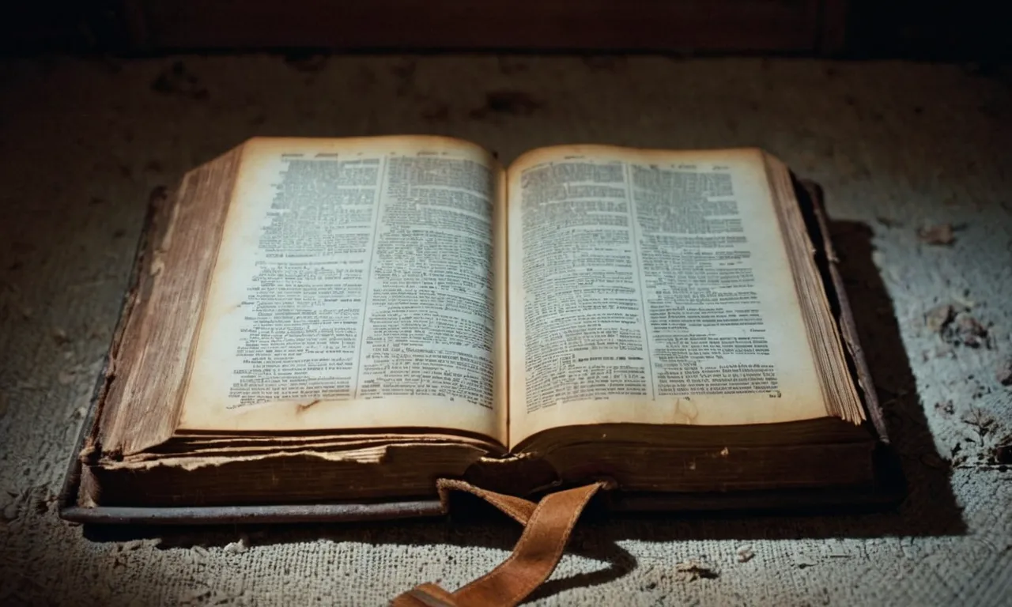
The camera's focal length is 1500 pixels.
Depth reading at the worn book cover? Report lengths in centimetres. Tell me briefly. Estimated at 68.9 cm.
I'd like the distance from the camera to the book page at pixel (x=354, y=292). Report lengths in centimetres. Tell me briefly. The book page at pixel (x=354, y=292) sits about 70.1 cm away.
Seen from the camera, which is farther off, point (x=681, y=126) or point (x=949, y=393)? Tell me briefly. Point (x=681, y=126) is more distant.
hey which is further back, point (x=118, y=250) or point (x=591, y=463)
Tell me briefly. Point (x=118, y=250) is farther.
